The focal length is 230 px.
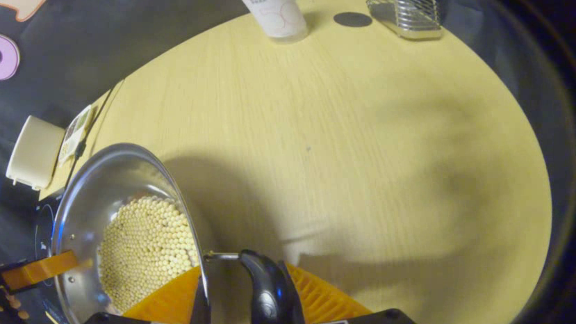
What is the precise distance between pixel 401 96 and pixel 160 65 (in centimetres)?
42.1

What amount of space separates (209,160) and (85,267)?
25.9 cm

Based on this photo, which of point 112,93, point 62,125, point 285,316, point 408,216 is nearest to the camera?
point 285,316

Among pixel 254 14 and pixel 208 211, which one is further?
pixel 254 14

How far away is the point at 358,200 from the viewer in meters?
0.17

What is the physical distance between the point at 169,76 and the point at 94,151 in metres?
0.24

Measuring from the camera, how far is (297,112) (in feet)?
0.70

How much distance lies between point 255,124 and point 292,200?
9.6cm

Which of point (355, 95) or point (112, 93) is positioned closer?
point (355, 95)

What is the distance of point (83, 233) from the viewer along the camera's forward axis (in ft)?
0.62

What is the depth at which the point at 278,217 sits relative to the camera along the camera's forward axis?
0.582ft

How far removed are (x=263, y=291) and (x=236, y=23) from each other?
0.44 metres

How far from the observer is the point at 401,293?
4.93 inches

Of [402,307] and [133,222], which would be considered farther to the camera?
[133,222]

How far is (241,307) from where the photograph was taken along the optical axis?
144 mm

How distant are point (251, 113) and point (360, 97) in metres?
0.11

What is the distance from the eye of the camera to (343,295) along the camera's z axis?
0.301 feet

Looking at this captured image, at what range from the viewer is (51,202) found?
0.789 ft

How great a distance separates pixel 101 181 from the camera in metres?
0.20

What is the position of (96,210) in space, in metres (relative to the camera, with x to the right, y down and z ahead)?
(-0.245, 0.068, 0.204)

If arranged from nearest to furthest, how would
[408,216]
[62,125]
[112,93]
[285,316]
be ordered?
[285,316] < [408,216] < [112,93] < [62,125]

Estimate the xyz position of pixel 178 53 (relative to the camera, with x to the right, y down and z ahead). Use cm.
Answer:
(-19.7, -24.7, 34.9)

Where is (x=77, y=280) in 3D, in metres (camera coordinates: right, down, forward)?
(-0.283, 0.187, 0.158)
